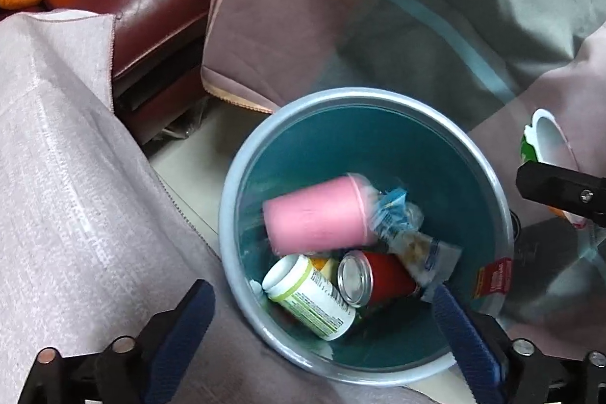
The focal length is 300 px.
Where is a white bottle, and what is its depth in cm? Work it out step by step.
Location: (309, 296)
Opposite edges: (293, 315), (328, 280)
Size in the image = √((328 - 293)² + (315 - 280)²) = 49 px
True size ≈ 4.7 cm
Depth = focal length × true size / size in the image = 300 × 4.7 / 49 = 28.8 cm
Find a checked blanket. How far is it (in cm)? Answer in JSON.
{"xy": [478, 9], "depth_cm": 17.4}
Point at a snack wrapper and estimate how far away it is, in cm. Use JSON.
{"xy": [409, 239], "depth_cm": 26.2}
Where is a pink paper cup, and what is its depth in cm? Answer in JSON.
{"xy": [314, 220], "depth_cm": 26.1}
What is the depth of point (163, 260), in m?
0.133
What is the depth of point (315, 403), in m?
0.128
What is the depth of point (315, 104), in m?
0.232
